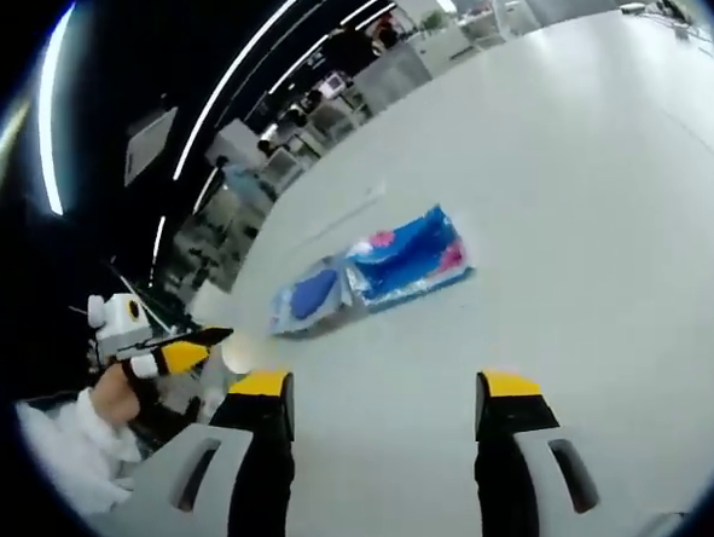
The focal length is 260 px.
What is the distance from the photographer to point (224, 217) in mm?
4777

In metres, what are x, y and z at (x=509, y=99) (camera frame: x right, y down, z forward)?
(0.255, -0.290, 0.310)

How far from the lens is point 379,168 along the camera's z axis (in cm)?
49.8

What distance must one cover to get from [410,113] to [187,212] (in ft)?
18.328

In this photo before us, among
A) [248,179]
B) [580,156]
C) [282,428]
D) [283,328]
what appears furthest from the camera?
[248,179]

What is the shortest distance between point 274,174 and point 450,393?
3.241 metres

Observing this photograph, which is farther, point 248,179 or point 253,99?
point 253,99

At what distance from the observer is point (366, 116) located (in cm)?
254.9

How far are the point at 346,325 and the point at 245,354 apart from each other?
0.852ft

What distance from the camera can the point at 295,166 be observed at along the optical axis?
9.414 feet

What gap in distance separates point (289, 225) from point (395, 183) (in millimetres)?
436

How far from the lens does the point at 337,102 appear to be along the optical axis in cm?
235.8

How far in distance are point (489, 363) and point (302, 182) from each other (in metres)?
1.033

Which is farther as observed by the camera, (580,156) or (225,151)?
(225,151)

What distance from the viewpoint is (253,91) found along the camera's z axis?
166.52 inches

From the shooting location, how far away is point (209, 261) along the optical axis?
193.31 inches

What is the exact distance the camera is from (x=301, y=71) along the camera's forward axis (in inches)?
101.38

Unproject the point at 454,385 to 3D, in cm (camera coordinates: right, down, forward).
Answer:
(7.2, 8.9, 16.9)

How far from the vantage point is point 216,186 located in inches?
183.06

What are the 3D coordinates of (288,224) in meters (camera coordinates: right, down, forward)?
(-0.218, -0.137, 0.777)

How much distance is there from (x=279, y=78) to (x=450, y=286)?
237.52 inches

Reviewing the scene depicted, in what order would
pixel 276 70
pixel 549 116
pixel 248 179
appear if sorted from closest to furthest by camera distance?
1. pixel 549 116
2. pixel 248 179
3. pixel 276 70

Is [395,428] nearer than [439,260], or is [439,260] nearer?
[395,428]
